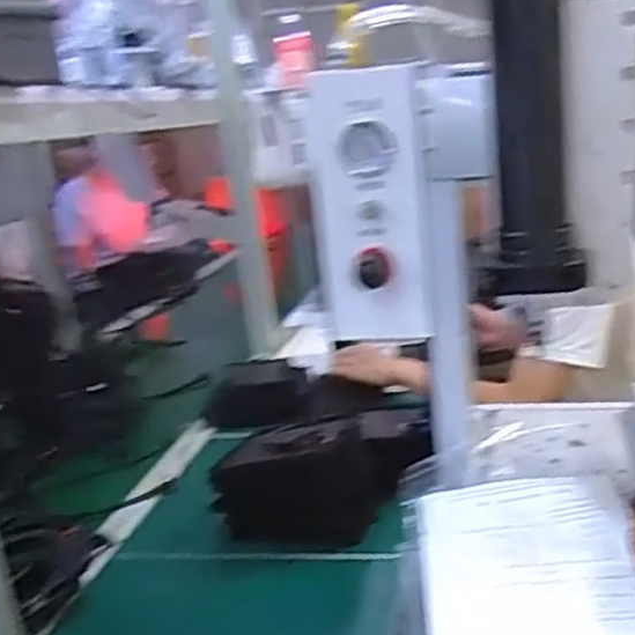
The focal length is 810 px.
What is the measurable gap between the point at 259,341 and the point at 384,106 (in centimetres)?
122.0

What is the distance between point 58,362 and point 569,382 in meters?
0.910

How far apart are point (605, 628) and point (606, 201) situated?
0.302m

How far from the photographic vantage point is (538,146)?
552mm

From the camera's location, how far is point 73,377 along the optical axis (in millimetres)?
1568

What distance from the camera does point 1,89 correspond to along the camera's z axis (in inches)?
38.27

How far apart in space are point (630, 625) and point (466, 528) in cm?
17.1

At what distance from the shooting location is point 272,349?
1836mm

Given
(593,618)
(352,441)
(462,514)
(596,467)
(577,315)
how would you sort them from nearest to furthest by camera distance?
(593,618), (462,514), (596,467), (352,441), (577,315)

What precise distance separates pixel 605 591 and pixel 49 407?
1.233 m

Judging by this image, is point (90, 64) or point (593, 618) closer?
point (593, 618)

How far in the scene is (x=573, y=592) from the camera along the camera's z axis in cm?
51.8

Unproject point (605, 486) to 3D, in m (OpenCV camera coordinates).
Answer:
(0.247, 0.145, 0.658)

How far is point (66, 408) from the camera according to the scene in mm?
1571

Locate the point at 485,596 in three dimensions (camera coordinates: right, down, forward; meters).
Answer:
(0.115, 0.193, 0.532)

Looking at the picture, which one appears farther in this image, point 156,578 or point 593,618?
point 156,578

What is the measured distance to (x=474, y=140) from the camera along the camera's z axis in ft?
2.246

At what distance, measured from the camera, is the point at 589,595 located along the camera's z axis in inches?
20.18

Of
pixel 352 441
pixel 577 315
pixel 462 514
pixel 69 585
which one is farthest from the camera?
pixel 577 315

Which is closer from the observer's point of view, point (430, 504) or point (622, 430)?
point (430, 504)

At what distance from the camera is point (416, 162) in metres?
0.692

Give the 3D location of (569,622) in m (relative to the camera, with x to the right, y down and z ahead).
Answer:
(0.161, 0.196, 0.487)

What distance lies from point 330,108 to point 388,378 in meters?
0.839
